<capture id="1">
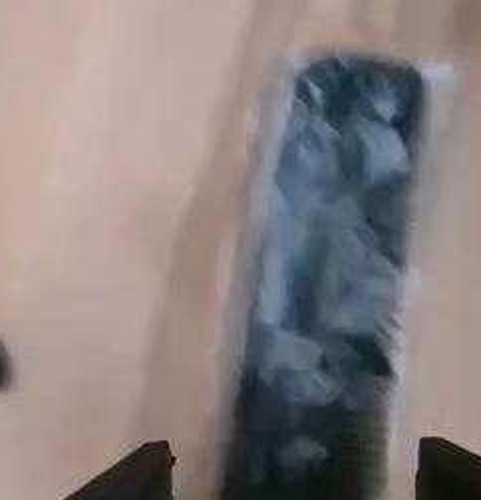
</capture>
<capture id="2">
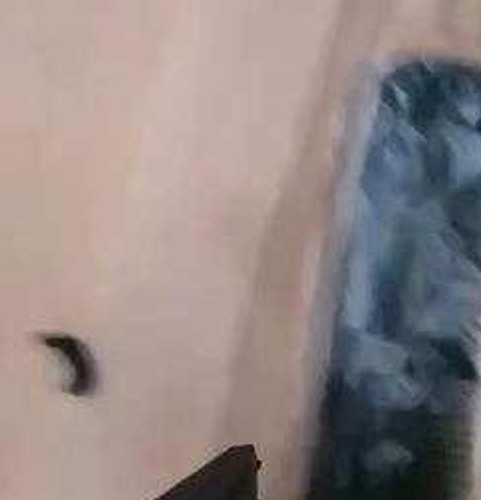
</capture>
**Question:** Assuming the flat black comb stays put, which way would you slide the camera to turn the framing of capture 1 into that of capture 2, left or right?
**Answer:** left

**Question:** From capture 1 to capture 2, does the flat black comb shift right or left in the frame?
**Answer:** right

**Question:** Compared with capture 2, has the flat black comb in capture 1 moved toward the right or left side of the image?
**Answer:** left

